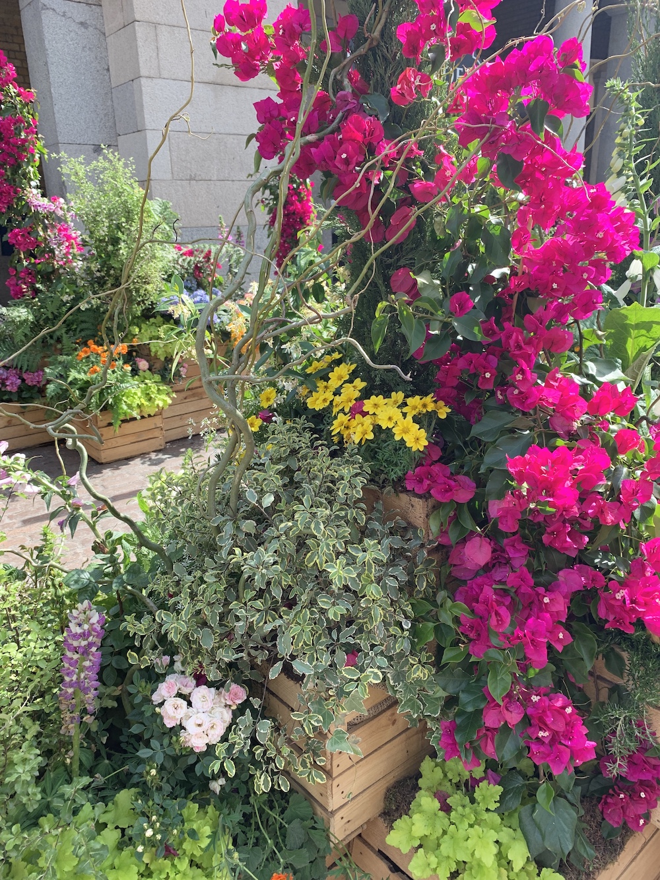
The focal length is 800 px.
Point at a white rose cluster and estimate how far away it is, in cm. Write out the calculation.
Position in the image: (197, 708)
Edge pixels: (152, 696), (231, 719)
Span in the image = sqrt((231 - 152)^2 + (719 - 696)^2) = 82 px
True span ≈ 14.7 cm
Distance = focal length * true span / span in the image = 800 * 14.7 / 82 = 143.4 cm
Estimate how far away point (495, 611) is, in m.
1.34
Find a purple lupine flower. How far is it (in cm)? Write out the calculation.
Position in the image: (81, 665)
Edge pixels: (72, 735), (88, 601)
Span in the image = sqrt((88 - 72)^2 + (735 - 601)^2) = 135 px
True span ≈ 24.5 cm
Distance = focal length * true span / span in the image = 800 * 24.5 / 135 = 145.2 cm
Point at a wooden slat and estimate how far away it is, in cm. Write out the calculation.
Position in the image: (364, 800)
Edge pixels: (326, 821), (431, 752)
Span in the image = sqrt((431 - 326)^2 + (821 - 752)^2) = 126 px
True span ≈ 24.7 cm
Distance = focal length * true span / span in the image = 800 * 24.7 / 126 = 156.8 cm
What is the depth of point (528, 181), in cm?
130.5
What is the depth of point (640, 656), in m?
1.45
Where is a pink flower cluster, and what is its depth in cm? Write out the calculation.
Position in the image: (540, 731)
Edge pixels: (440, 723), (586, 732)
Span in the image = sqrt((586 - 440)^2 + (732 - 723)^2) = 146 px
True span ≈ 24.8 cm
Distance = focal length * true span / span in the image = 800 * 24.8 / 146 = 135.9 cm
